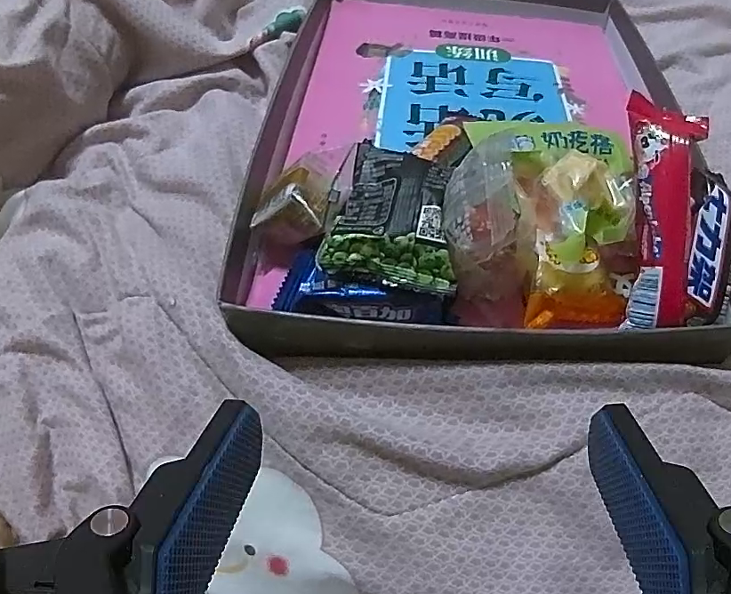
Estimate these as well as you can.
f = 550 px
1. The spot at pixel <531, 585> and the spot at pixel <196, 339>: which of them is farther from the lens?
Farther: the spot at pixel <196, 339>
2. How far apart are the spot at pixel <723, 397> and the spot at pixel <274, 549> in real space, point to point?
I'd say 7.7 inches.
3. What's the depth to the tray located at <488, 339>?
About 7.8 inches.
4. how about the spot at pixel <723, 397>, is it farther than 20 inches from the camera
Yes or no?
No
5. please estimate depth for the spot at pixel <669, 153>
Roughly 7.5 inches from the viewpoint.
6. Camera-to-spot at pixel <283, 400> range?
Looks like 7.9 inches.
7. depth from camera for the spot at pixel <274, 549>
7.7 inches.
